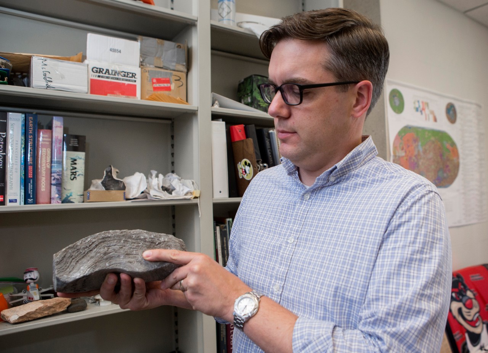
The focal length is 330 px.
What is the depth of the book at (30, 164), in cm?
130.9
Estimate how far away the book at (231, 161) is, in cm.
177.9
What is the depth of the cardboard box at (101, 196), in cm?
144.0
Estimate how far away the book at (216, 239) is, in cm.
168.7
